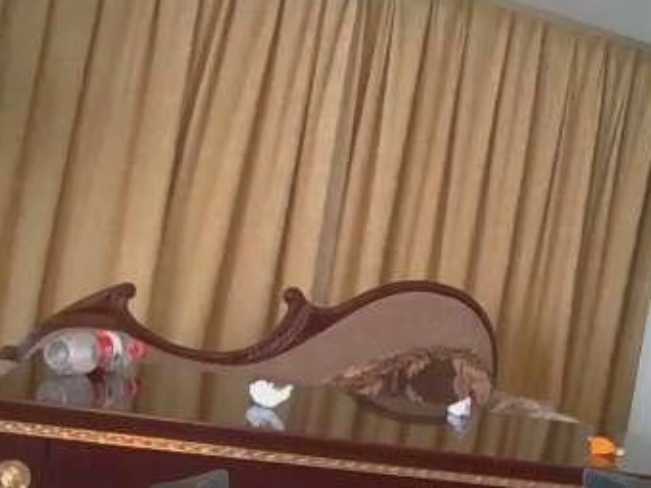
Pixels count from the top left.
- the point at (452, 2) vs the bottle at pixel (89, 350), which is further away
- I'd go with the point at (452, 2).
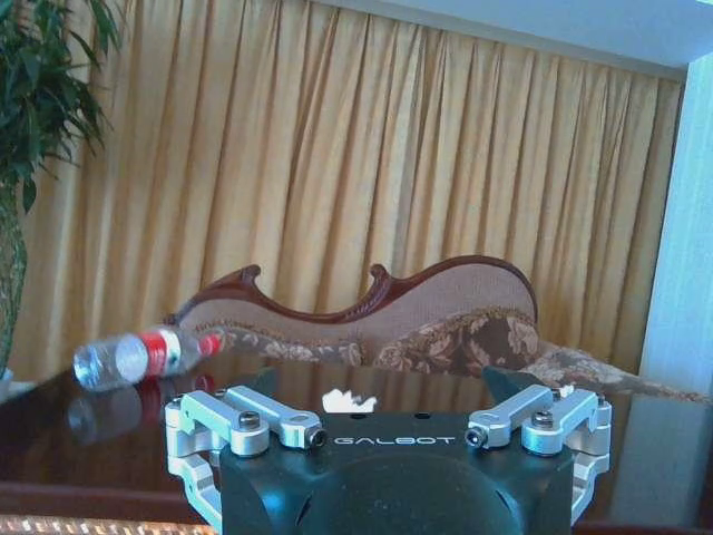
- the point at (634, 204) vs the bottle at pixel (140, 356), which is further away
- I'd go with the point at (634, 204).
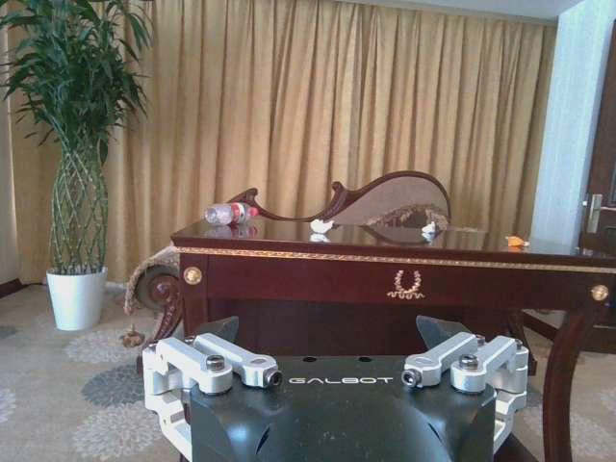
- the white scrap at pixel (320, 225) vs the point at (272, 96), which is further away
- I'd go with the point at (272, 96).
